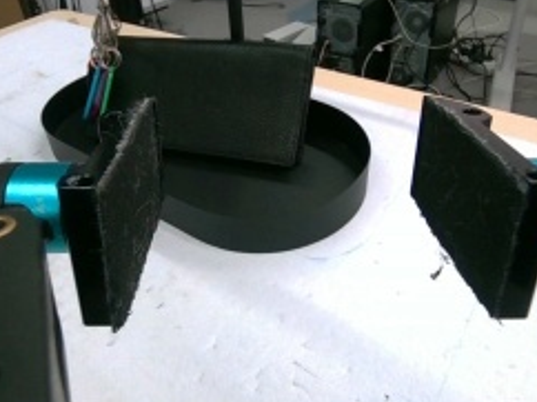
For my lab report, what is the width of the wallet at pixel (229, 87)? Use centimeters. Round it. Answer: 9 cm.
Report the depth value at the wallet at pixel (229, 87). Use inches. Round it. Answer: 15 in.
